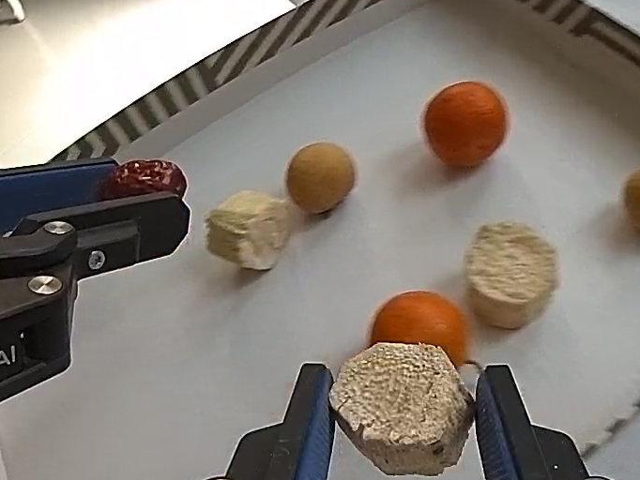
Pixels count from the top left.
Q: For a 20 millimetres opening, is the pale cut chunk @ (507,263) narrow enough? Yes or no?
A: no
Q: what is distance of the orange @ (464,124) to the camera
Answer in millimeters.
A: 210 millimetres
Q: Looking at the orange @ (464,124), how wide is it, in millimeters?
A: 33 millimetres
